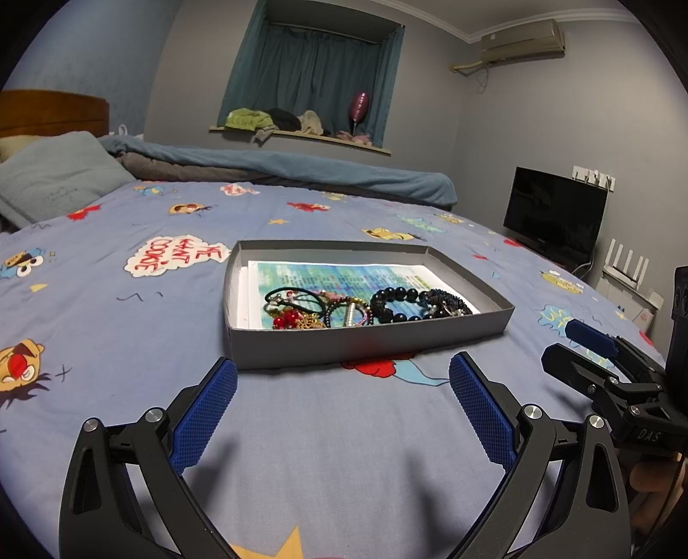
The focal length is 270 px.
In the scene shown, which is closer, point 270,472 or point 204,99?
point 270,472

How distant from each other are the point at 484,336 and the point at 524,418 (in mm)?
218

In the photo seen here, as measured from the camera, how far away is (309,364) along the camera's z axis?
189mm

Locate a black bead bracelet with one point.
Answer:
(394, 303)

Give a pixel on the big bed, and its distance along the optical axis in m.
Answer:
(129, 327), 0.177 m

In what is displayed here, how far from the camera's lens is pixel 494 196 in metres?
1.83

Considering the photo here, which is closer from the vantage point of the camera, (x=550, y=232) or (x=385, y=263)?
(x=385, y=263)

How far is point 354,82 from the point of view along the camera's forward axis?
7.593ft

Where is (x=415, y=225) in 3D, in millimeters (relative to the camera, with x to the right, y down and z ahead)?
(208, -173, 745)

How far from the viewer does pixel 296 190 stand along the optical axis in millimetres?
1007

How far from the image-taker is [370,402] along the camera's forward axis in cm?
16.3

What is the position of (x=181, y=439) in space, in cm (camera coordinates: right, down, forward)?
(-4.8, 4.6, 5.7)

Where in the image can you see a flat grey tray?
(366, 340)

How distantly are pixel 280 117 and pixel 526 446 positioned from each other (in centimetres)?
254.0

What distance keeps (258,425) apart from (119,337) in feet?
0.49

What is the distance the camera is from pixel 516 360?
0.723ft

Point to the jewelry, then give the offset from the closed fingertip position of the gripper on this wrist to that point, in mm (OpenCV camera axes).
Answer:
(366, 305), offset (23, -12, 141)

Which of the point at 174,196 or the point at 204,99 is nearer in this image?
the point at 174,196

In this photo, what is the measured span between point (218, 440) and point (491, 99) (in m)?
2.74

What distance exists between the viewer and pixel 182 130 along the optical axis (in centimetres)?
167.0

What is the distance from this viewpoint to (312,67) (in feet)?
7.00
